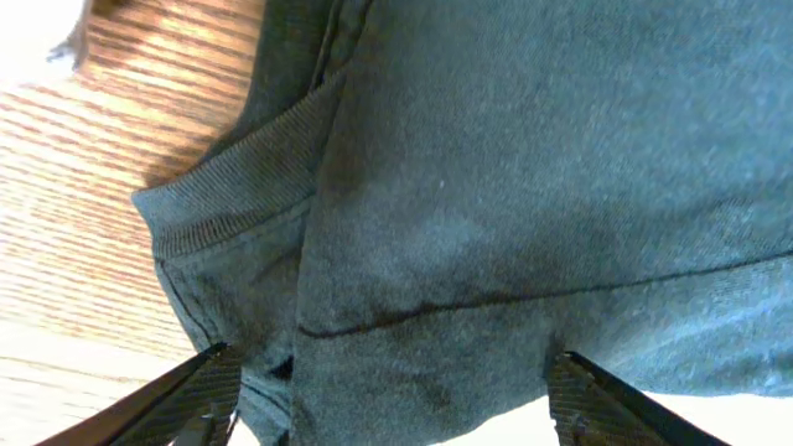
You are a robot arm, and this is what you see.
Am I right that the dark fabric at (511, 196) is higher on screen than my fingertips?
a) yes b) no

a

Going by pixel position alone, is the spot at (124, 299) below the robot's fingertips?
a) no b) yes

a

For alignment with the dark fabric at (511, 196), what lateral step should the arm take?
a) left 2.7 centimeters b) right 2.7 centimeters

b

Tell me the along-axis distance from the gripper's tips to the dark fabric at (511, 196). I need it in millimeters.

17 millimeters

